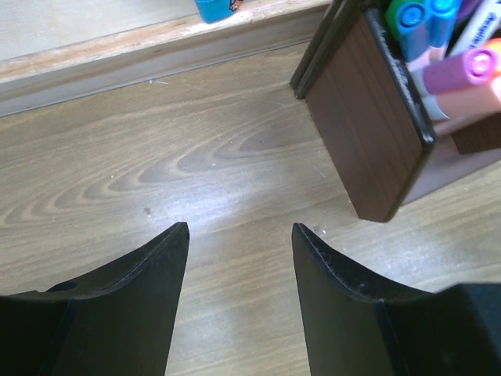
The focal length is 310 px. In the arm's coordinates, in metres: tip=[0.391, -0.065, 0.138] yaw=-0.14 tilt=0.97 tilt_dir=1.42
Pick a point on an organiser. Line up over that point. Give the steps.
Organiser: at (392, 157)
Going straight down, the gripper lands at: (242, 226)
Offset right in the image ~ 0.085 m
Offset up in the image ~ 0.040 m
Image right, in the arm's axes = (cos(yaw), sin(yaw)) = (cos(-0.14), sin(-0.14)) = (0.990, -0.140)
Image up, in the arm's axes = (-sin(yaw), cos(yaw)) = (0.140, 0.990)
Move = offset right * image right + offset up * image up = 0.085 * (0.990, -0.140) + 0.040 * (0.140, 0.990) = (0.090, 0.028) m
New position = tip + move = (0.391, -0.065) + (0.090, 0.028) = (0.481, -0.037) m
Length of the move = sqrt(0.090**2 + 0.028**2) = 0.094 m
Lined up to begin with (within 0.02 m)? 0.094 >= 0.02, so no
